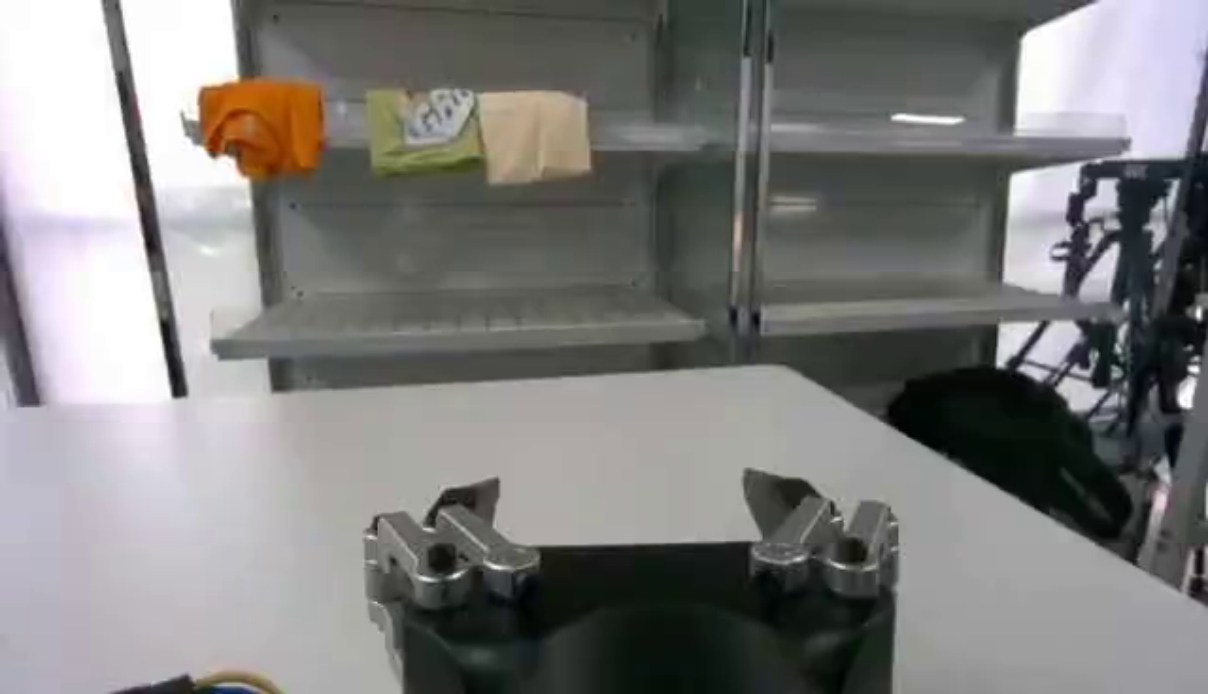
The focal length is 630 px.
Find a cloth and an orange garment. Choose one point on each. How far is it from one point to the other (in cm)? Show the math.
Cloth: pixel (535, 121), depth ≈ 110.6 cm
Orange garment: pixel (261, 114), depth ≈ 101.3 cm
Difference across the image ≈ 43.8 cm
Depth difference = 110.6 - 101.3 = 9.3 cm
Straight-line distance = sqrt(difference across the image^2 + depth difference^2) = sqrt(43.8^2 + 9.3^2) = 44.8 cm
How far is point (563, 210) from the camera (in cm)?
151.2
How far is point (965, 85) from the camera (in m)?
1.656
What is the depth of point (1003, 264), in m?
1.755
